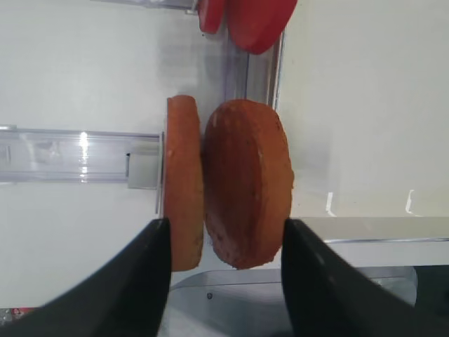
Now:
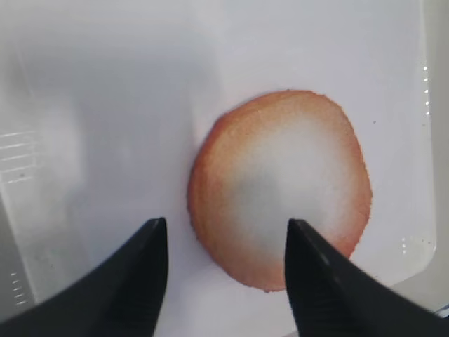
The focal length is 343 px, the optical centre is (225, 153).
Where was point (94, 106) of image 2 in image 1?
[334, 35]
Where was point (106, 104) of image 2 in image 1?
[341, 36]
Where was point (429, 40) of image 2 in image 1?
out of view
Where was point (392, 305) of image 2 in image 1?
on the gripper
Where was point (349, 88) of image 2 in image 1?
out of view
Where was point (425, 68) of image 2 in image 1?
out of view
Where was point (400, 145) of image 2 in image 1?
out of view
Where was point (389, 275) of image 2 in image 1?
out of view
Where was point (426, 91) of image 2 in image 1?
out of view
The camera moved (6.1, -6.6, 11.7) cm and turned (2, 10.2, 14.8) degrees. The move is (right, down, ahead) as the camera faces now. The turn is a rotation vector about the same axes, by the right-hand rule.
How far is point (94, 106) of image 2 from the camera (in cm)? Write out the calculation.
Same point in image 1: (334, 35)
Lens distortion: small
Corrected for the turn = (334, 35) rotated by (-2, -10.2, -14.8) degrees = (239, 36)
Parallax in x = 239 − 94 = 145 px
Pixels from centre = 239 − 225 = 14 px
Depth = (focal length × move right − pixels from centre × move ahead) ÷ parallax = (343 × 6.1 − 14 × 11.7) ÷ 145 = (2092.3 − 163.8) ÷ 145 = 1928.5 ÷ 145 = 13.3 cm
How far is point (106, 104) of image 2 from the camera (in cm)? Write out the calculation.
Same point in image 1: (341, 36)
Lens distortion: small
Corrected for the turn = (341, 36) rotated by (-2, -10.2, -14.8) degrees = (246, 36)
Parallax in x = 246 − 106 = 140 px
Pixels from centre = 246 − 225 = 21 px
Depth = (focal length × move right − pixels from centre × move ahead) ÷ parallax = (343 × 6.1 − 21 × 11.7) ÷ 140 = (2092.3 − 245.7) ÷ 140 = 1846.6 ÷ 140 = 13.2 cm
